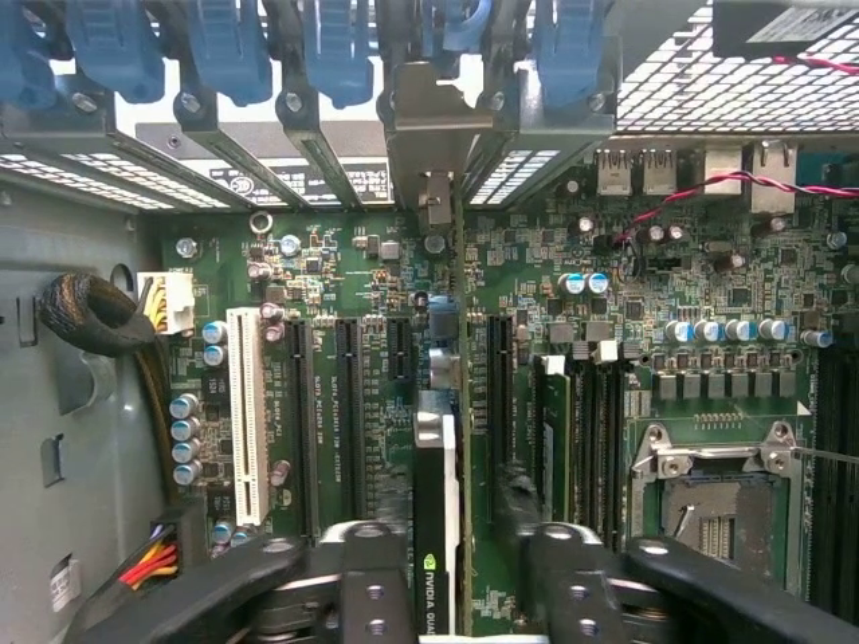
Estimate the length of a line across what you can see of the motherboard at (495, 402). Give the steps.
Physical size ≈ 27.0 cm
Endpoints: (174, 422), (815, 384)
Apparent size = √((815 − 174)² + (422 − 384)²) = 642 px
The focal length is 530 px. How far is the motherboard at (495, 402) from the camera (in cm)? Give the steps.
Depth = focal length × physical size / apparent size = 530 × 27.0 / 642 = 22.3 cm
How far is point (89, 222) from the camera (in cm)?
17.6
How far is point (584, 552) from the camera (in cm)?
10.1
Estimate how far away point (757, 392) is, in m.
0.219
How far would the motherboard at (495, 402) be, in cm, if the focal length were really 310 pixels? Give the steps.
Depth = focal length × physical size / apparent size = 310 × 27.0 / 642 = 13.0 cm
